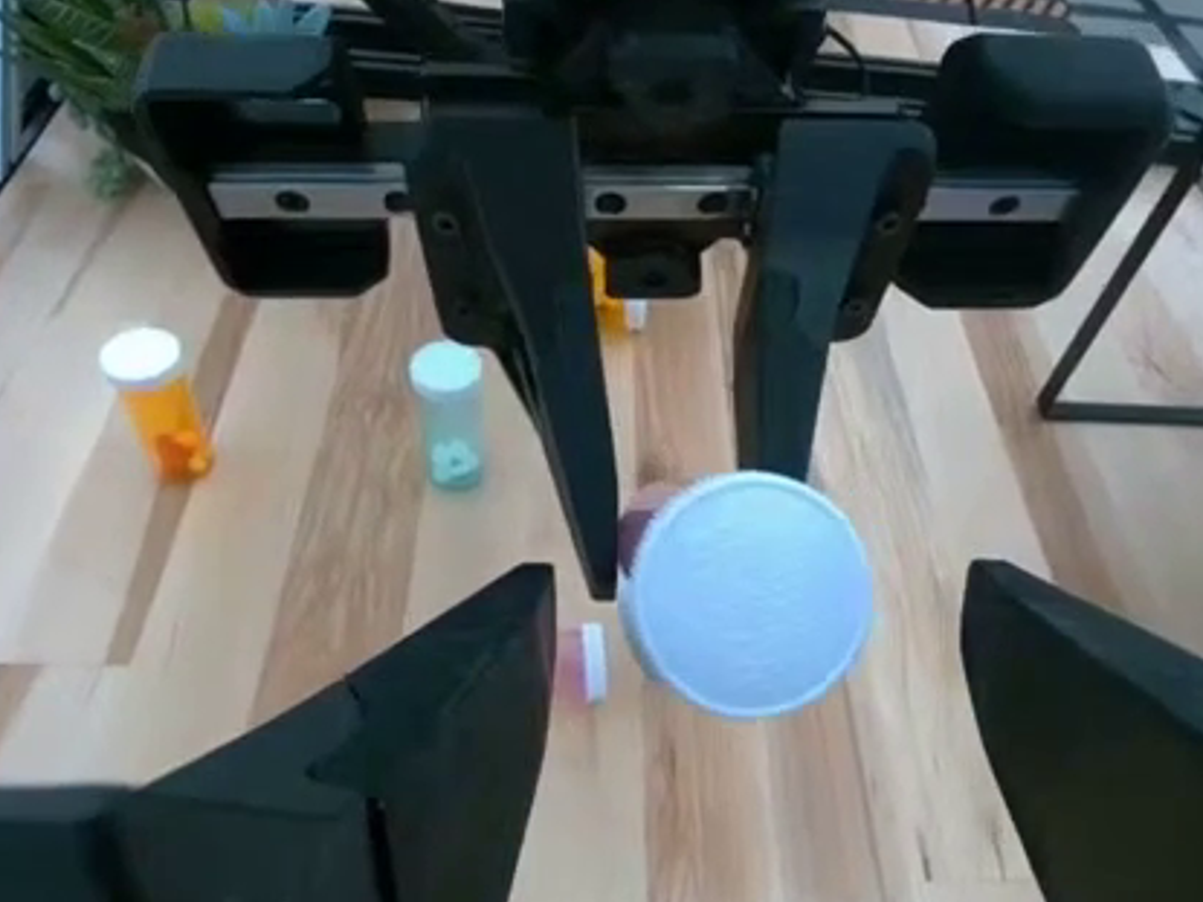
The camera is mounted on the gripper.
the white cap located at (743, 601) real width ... 2.6 centimeters
